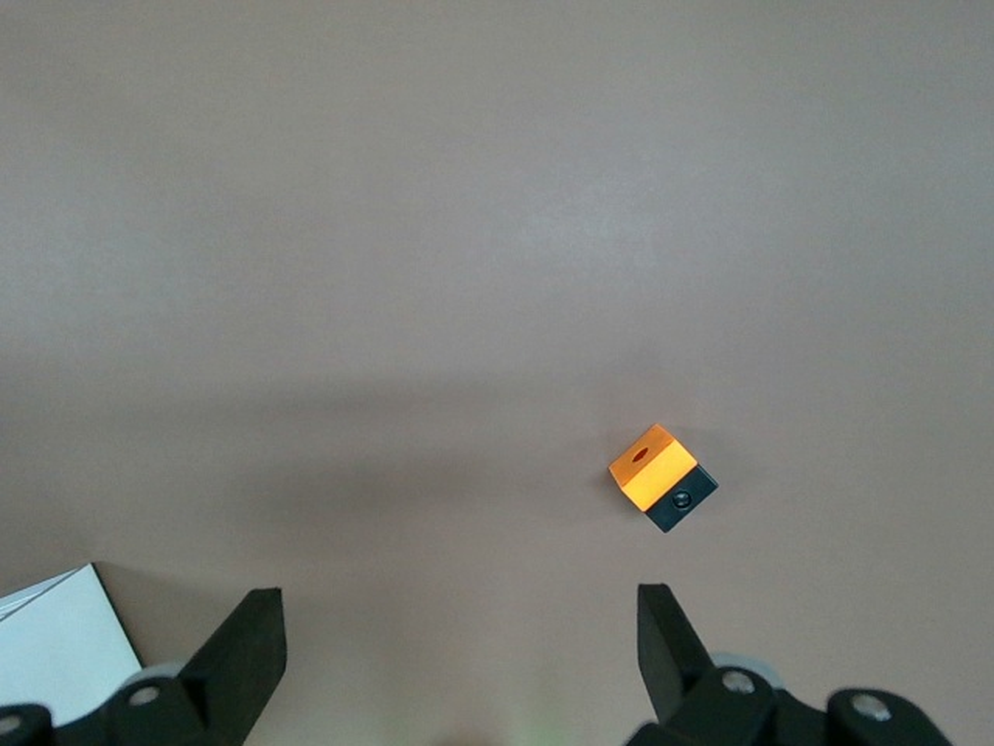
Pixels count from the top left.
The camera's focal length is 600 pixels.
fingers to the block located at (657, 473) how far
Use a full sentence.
The straight-line distance between the gripper tips and the block located at (657, 473) is 438 mm.
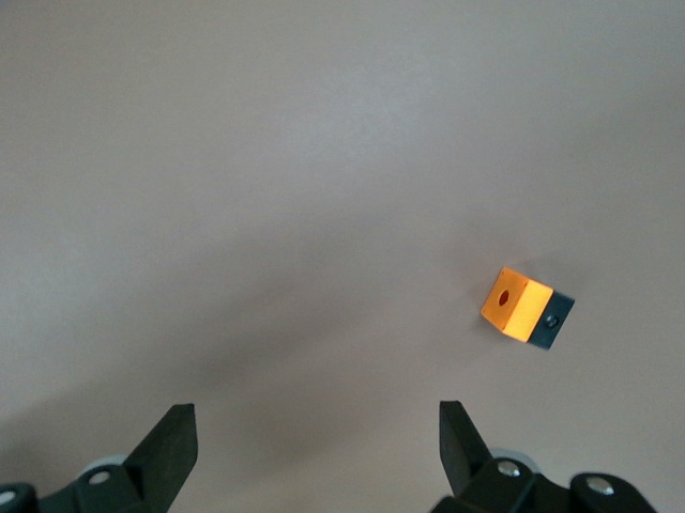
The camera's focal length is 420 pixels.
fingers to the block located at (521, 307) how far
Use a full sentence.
The straight-line distance between the gripper tips and the block located at (521, 307) is 386 mm.
